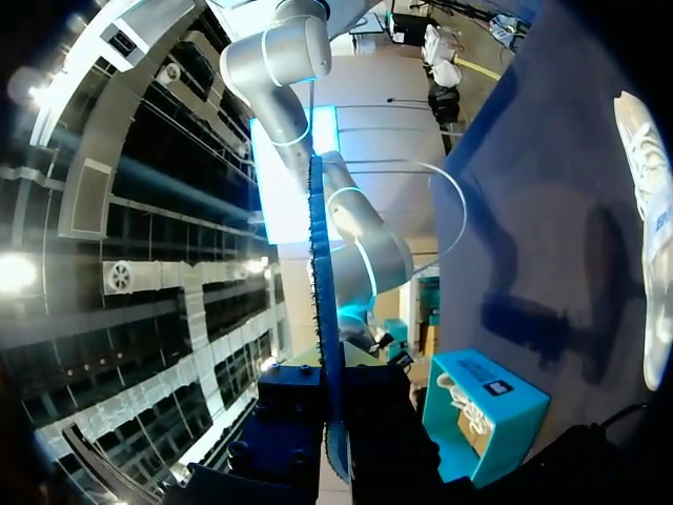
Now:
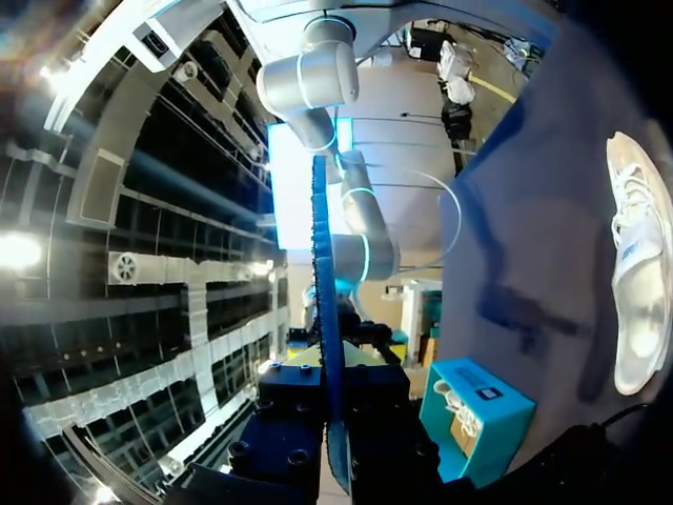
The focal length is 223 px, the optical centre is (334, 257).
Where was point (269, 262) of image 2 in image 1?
[264, 259]
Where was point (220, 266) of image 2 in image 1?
[215, 267]
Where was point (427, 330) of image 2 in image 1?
[426, 318]
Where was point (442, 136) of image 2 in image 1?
[429, 119]
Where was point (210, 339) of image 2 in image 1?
[211, 341]
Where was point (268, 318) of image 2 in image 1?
[267, 315]
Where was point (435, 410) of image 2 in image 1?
[440, 406]
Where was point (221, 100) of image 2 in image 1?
[205, 100]
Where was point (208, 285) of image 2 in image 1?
[205, 287]
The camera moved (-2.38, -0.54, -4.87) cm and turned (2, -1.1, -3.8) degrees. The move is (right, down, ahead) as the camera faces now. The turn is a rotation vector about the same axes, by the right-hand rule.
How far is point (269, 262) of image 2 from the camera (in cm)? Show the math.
Same point in image 1: (264, 259)
Lens distortion: small
With the camera's turn undone = (264, 259) rotated by (-2, 1.1, 3.8) degrees = (268, 262)
Parallax in x = 268 - 269 = -1 px, too small to triangulate
Depth ≈ 715.3 cm
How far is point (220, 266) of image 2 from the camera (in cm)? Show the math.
Same point in image 1: (215, 267)
Lens distortion: too large to triangulate
Depth ≈ 514.8 cm
